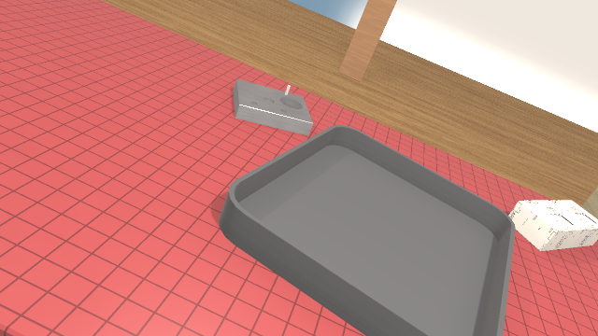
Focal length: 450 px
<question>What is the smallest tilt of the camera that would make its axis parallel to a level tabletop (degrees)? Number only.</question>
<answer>28</answer>
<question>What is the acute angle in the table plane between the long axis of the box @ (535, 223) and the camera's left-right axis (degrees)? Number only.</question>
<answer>26</answer>
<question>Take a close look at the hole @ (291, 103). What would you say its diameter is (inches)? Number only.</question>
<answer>1.5</answer>
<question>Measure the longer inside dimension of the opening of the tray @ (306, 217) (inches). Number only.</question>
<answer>11.7</answer>
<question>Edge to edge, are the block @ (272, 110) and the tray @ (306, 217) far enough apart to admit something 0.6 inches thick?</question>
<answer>yes</answer>
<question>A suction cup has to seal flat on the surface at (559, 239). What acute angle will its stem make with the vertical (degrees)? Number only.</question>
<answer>90</answer>
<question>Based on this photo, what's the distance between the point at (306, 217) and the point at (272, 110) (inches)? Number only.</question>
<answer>8.6</answer>
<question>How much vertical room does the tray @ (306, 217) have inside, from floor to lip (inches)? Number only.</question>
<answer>1.2</answer>
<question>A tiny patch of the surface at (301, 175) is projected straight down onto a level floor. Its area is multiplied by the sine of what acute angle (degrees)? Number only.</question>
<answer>90</answer>
